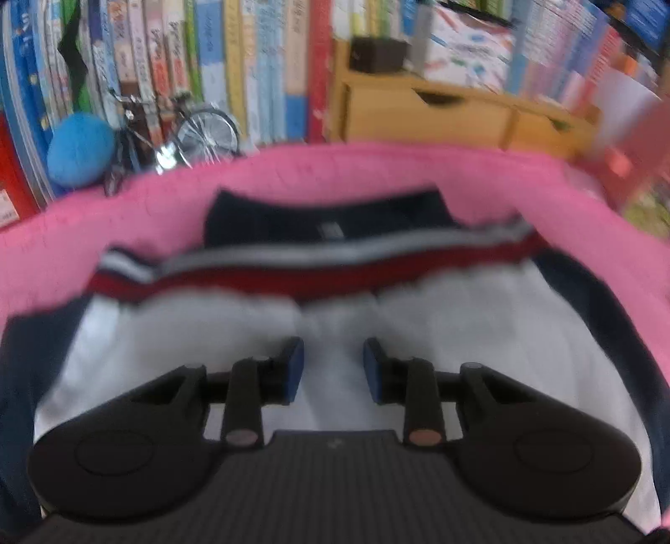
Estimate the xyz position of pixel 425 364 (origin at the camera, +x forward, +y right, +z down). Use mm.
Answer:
(95, 29, 30)

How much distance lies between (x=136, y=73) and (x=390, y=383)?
1.124 ft

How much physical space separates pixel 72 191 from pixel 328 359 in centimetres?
33.1

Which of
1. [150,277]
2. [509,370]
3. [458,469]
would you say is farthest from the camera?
[150,277]

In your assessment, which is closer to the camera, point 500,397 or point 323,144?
point 500,397

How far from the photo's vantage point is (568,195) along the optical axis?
0.335 metres

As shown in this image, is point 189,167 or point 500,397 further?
point 189,167

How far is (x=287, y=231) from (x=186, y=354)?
0.328ft

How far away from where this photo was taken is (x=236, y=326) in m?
0.142

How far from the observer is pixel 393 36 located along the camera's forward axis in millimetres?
294

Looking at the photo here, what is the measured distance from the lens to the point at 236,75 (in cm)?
27.6

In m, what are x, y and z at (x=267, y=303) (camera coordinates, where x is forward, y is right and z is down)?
(0.158, -0.034, 0.017)

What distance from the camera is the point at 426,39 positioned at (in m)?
0.267

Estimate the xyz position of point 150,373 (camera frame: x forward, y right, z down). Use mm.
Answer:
(114, -80, 45)

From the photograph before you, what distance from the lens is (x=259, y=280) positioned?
6.52 inches

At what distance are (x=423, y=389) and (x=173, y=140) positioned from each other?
0.315 metres

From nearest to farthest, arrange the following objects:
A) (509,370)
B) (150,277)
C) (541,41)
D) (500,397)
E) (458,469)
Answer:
(458,469), (500,397), (509,370), (150,277), (541,41)

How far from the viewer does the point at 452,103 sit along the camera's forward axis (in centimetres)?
31.3

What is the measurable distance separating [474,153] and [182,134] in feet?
1.125

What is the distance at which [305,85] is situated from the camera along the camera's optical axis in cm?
29.6

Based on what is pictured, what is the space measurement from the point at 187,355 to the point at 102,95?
28.4cm

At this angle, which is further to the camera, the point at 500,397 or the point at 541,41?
the point at 541,41

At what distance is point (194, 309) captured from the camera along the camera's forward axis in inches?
5.49
